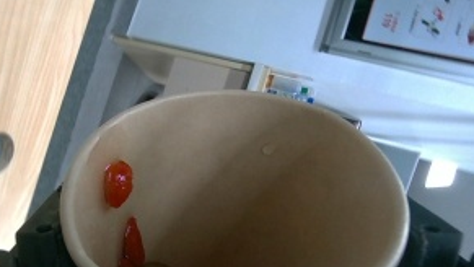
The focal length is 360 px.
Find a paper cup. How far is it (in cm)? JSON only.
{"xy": [237, 217], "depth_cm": 14.2}
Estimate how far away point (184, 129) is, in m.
0.11
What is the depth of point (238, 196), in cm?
13.5
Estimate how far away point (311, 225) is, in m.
0.11
